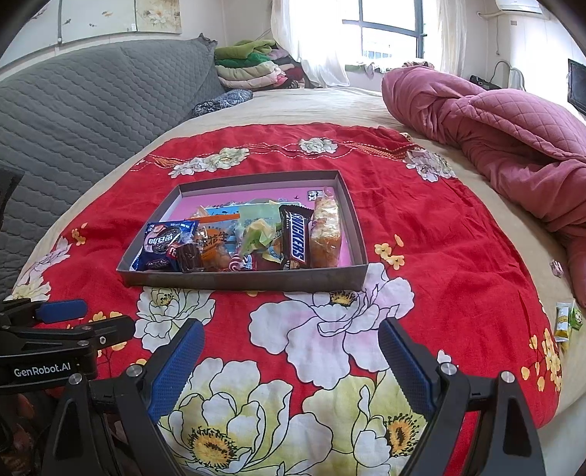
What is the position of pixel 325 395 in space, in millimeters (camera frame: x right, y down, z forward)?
(25, 121, 153)

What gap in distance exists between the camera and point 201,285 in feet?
0.789

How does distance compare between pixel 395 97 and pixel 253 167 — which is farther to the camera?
pixel 395 97

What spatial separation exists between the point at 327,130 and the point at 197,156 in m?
0.370

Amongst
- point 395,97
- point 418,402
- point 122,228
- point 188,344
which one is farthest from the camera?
point 395,97

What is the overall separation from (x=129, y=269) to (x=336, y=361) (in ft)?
0.916

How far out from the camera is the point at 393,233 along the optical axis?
11.73 inches

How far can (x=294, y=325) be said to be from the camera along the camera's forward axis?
213 millimetres

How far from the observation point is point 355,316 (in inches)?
8.32

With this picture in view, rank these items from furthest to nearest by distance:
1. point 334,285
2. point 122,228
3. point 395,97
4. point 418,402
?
point 395,97
point 122,228
point 334,285
point 418,402

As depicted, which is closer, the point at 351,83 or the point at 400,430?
the point at 400,430

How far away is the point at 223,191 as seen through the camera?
416 millimetres

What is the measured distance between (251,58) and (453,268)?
1.996 metres

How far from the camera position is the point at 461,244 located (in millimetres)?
281

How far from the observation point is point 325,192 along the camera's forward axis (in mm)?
390

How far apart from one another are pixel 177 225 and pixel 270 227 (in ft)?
0.365

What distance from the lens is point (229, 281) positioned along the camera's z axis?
234 mm

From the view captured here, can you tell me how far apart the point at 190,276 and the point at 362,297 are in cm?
17.9

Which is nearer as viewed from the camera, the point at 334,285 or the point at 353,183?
the point at 334,285

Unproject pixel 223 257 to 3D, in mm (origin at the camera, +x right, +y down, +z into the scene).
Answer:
(-77, 21, 253)

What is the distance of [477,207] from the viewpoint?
1.098 ft

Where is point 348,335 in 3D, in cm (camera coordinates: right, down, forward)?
(5.0, 8.7, 19.5)

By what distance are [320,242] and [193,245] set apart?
0.133 m
